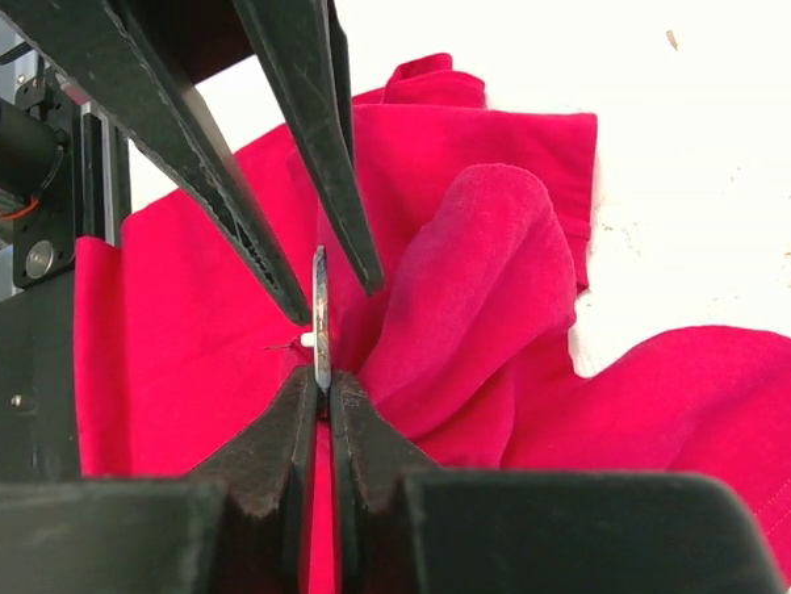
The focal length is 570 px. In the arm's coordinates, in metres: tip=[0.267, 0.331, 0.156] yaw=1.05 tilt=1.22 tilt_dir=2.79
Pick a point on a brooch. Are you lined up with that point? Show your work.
Brooch: at (319, 309)
Going straight down, the gripper lands at: (455, 434)
Gap right in the picture ≈ 0.009 m (as if seen from straight overhead; perspective puts the point's pixel left of the landing spot)
Gap up in the picture ≈ 0.013 m
Picture right, in the arm's axes = (cos(yaw), sin(yaw)) = (cos(1.05), sin(1.05)) = (0.498, 0.867)
Picture up, in the arm's axes = (-sin(yaw), cos(yaw)) = (-0.867, 0.498)
Move = gap right × picture right + gap up × picture up = 0.009 × (0.498, 0.867) + 0.013 × (-0.867, 0.498) = (-0.007, 0.014) m
Target = tip + move = (0.267, 0.331) + (-0.007, 0.014) = (0.260, 0.345) m
Length of the move = √((-0.007)² + 0.014²) = 0.016 m
Lined up (within 0.02 m)? 0.016 < 0.02, so yes
